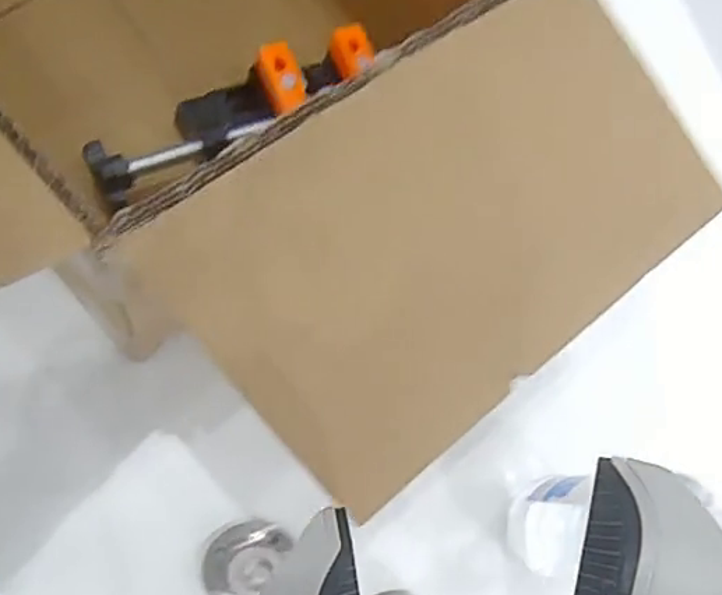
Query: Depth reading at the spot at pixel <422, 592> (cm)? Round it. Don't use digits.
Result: thirty-eight centimetres
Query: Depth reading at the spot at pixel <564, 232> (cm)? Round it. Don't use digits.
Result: twenty-eight centimetres
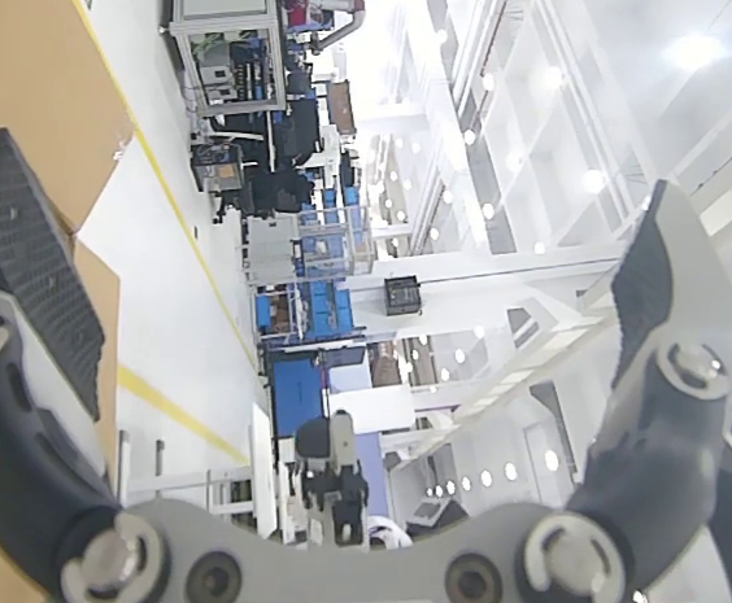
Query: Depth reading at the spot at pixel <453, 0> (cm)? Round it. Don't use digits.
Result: six hundred sixty-two centimetres
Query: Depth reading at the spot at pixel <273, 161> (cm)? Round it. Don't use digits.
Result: five hundred forty centimetres
